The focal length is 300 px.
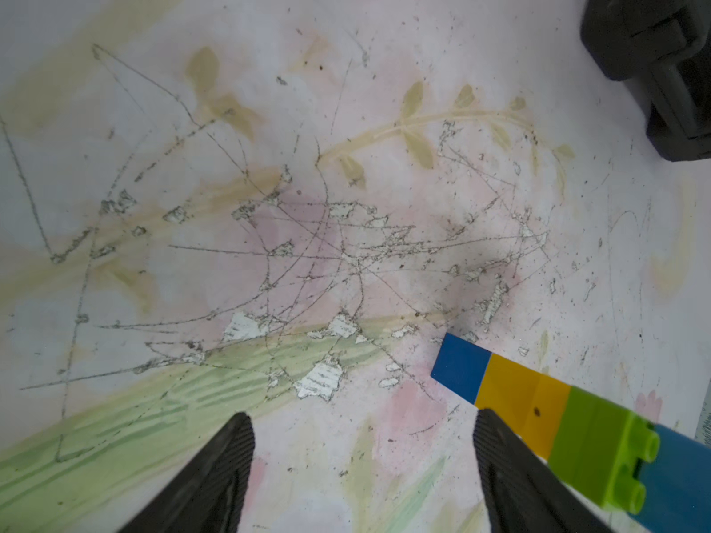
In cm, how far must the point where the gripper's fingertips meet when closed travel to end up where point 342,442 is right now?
10.3

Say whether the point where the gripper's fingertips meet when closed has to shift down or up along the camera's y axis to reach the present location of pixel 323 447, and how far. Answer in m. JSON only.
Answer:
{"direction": "down", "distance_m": 0.051}

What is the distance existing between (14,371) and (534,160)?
0.322 meters

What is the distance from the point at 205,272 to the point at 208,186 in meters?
0.037

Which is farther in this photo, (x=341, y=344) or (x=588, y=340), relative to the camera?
(x=588, y=340)

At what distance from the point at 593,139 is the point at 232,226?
32.9 cm

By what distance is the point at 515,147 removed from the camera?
227 millimetres

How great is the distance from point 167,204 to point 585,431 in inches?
7.27

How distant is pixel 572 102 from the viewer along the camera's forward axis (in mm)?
254

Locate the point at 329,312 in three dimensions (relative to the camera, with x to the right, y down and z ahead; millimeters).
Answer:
(-15, 24, 171)

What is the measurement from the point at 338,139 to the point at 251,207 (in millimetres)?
58

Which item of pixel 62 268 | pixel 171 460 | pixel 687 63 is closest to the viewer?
pixel 62 268

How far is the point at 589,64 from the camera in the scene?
26.1cm

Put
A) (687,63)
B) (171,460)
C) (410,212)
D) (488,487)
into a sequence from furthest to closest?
(687,63), (410,212), (171,460), (488,487)

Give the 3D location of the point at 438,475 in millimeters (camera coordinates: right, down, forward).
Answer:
(63, 147, 226)

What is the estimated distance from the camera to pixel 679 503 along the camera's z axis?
0.302 feet

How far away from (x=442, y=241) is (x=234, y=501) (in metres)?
0.169

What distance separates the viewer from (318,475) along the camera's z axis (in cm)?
17.9

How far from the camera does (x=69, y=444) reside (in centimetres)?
12.5

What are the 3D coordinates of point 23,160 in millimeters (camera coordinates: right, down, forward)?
(-119, -36, 110)

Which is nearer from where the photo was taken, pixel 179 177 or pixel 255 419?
pixel 179 177

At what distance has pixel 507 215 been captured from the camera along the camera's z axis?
0.231 meters

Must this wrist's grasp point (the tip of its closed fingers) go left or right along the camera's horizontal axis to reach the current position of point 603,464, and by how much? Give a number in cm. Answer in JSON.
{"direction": "right", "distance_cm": 8.1}

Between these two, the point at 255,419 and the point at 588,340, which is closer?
the point at 255,419

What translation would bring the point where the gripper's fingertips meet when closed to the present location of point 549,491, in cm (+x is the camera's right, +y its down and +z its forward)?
(3.8, -0.4, -3.3)

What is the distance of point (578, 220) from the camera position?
0.278 metres

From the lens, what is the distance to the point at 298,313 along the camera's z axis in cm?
16.3
